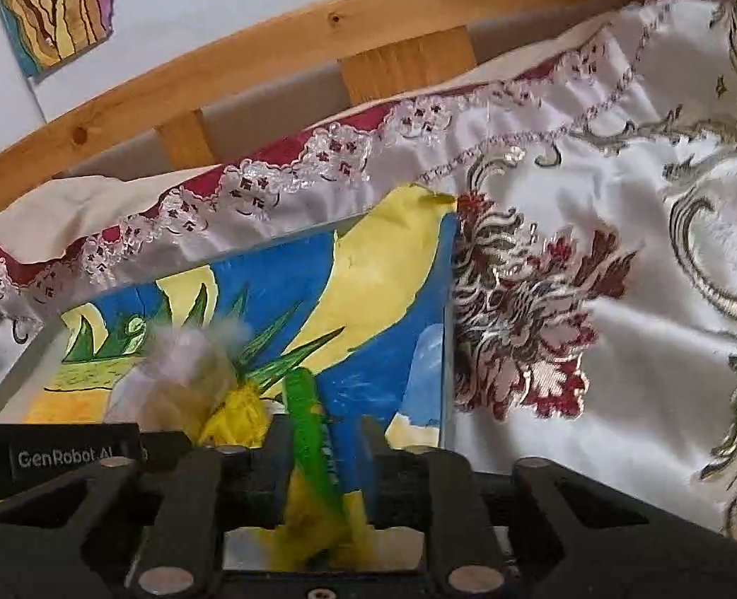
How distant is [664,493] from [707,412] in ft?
0.098

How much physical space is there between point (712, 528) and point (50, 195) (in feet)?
1.943

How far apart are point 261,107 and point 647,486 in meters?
0.438

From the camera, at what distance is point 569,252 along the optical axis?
0.914 ft

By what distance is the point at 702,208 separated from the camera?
0.633ft

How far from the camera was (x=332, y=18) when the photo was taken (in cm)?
41.4

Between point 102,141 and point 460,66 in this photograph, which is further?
point 102,141

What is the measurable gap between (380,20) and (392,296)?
0.868ft

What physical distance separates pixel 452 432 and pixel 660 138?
0.706ft

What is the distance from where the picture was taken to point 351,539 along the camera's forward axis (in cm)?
17.3

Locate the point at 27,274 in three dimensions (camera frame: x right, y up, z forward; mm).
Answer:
(-306, 24, 406)

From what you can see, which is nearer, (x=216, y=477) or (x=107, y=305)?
(x=216, y=477)

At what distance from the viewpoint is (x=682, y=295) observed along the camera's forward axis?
0.182 m

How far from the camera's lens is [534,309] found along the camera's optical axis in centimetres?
21.6

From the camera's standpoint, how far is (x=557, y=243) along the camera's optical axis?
0.933 feet

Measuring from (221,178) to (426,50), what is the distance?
210mm

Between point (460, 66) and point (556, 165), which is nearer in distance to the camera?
point (556, 165)

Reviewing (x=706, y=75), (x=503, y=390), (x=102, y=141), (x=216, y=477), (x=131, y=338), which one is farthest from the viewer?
(x=102, y=141)

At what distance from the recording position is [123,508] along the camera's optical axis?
0.244 ft

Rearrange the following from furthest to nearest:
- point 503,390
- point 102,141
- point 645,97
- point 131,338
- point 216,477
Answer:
point 102,141 > point 131,338 > point 645,97 > point 503,390 > point 216,477

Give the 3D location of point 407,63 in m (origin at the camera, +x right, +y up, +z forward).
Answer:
(0.037, 0.207, 0.432)

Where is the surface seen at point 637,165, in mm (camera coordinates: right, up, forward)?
(152, 75, 264)

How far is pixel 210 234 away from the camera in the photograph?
40.5 cm
